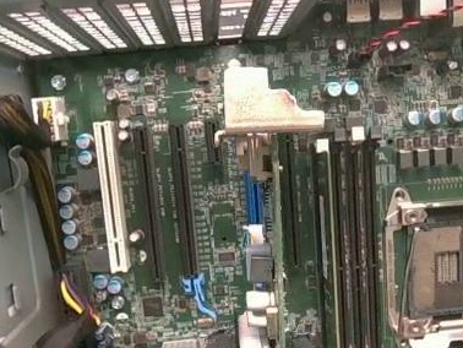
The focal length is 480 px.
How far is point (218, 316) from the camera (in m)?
0.295
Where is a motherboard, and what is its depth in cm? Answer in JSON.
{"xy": [358, 221], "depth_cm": 28.7}
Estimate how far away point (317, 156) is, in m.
0.281
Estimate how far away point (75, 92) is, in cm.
27.3
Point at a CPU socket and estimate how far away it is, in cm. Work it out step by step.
Position in the image: (445, 266)
Opposite edges: (442, 201), (452, 326)
Size in the image = sqrt((452 - 442)^2 + (326 - 201)^2) = 125 px
Real size ≈ 7.9 cm
Depth = focal length * real size / size in the image = 480 * 7.9 / 125 = 30.3 cm
